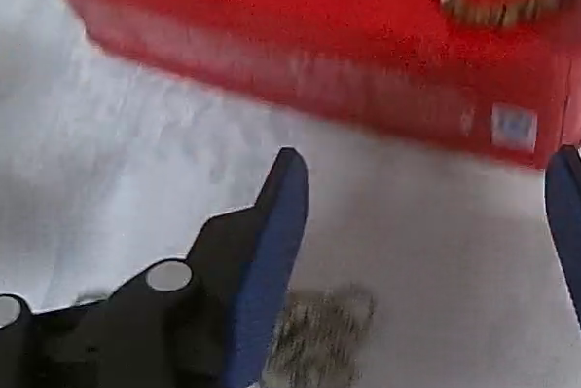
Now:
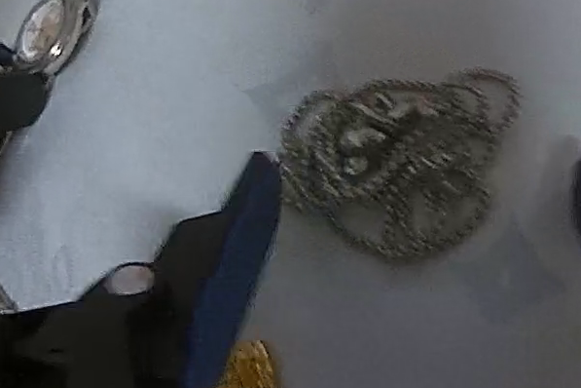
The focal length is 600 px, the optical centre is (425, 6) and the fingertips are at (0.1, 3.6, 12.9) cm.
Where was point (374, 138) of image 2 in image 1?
[283, 327]
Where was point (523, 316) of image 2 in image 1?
out of view
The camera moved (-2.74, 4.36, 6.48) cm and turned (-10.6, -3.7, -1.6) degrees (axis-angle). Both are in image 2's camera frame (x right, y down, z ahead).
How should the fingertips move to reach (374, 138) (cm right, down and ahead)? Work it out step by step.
Match in image 1: (283, 327)
Lens distortion: too large to triangulate
Depth ≈ 13.6 cm
Right of the camera = (x - centre x) · depth / focal length = (374 - 425) · 13.6 / 600 = -1.2 cm
Down from the camera = (y - centre y) · depth / focal length = (138 - 6) · 13.6 / 600 = 3.0 cm
From the fingertips = (right, down, depth) - fingertips = (-1.2, 3.0, 13.6) - (0.1, 3.6, 12.9) = (-1.3, -0.6, 0.7) cm
Between the fingers? maybe
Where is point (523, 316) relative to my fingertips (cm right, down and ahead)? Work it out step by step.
Match in image 1: out of view, so can't triangulate
Depth ≈ 11.0 cm
Right of the camera ≈ 2.0 cm
Down from the camera ≈ 6.3 cm
From the fingertips = (right, down, depth) - fingertips = (2.0, 6.3, 11.0) - (0.1, 3.6, 12.9) = (1.9, 2.7, -1.9) cm
Between the fingers? no
